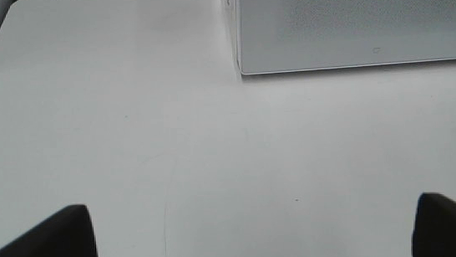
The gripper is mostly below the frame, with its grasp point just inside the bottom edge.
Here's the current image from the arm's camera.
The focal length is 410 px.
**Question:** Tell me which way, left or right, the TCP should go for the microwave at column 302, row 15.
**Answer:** Right.

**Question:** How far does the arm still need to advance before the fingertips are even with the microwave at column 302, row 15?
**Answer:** 407 millimeters.

